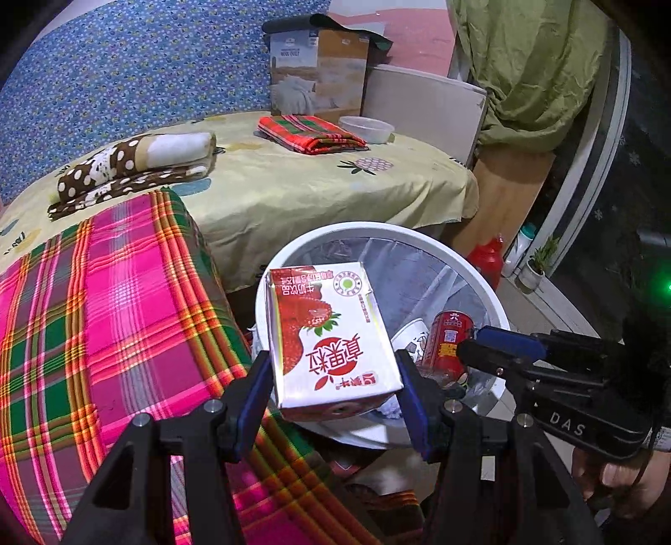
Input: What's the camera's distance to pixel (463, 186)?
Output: It's about 744 millimetres away.
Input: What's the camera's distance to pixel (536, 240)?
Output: It's about 786 millimetres away.
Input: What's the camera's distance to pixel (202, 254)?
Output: It's about 268 millimetres away.
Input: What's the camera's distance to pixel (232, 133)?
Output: It's about 810 millimetres away.
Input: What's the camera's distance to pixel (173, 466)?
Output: It's about 106 millimetres away.
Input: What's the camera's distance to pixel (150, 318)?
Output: It's about 174 millimetres away.
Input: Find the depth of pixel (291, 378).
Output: 92 millimetres from the camera.
